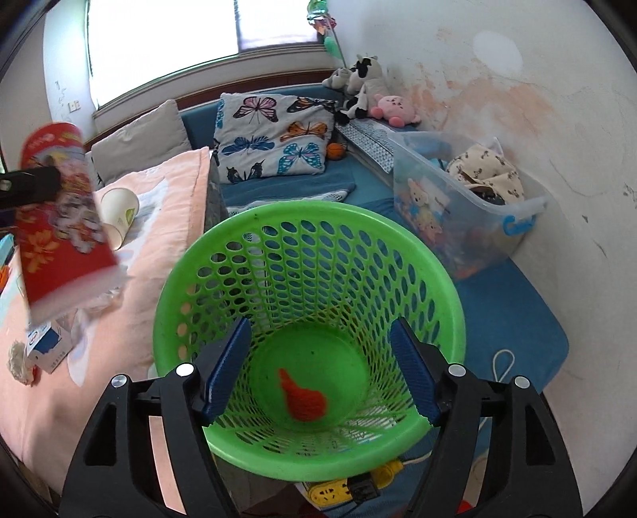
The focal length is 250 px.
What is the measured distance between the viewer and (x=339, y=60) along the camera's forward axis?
119.3 cm

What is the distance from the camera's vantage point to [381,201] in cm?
81.5

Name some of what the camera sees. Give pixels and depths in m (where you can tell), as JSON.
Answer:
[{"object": "green basket", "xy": [446, 287], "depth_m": 0.200}, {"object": "red mesh", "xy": [305, 401]}]

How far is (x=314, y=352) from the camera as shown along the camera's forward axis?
390mm

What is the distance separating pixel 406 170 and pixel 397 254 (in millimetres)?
479

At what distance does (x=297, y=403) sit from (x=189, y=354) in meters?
0.206

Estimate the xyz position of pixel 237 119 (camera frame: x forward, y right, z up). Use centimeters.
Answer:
(98.3, -39.5, 64.9)

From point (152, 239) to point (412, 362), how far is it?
324 millimetres

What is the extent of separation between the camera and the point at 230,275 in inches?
10.74

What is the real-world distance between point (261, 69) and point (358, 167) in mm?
1263

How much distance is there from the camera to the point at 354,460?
0.109 metres

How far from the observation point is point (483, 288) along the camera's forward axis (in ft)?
1.707

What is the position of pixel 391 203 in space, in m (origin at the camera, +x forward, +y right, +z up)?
(0.810, 0.242, 0.186)

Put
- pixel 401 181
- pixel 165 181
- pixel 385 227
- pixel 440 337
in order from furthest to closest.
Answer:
pixel 401 181 > pixel 165 181 > pixel 385 227 > pixel 440 337

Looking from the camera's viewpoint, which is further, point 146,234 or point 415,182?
point 415,182

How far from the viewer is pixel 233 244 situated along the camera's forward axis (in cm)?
26.2

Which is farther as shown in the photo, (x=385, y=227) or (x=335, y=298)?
(x=335, y=298)

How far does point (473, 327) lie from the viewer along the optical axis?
0.449 m
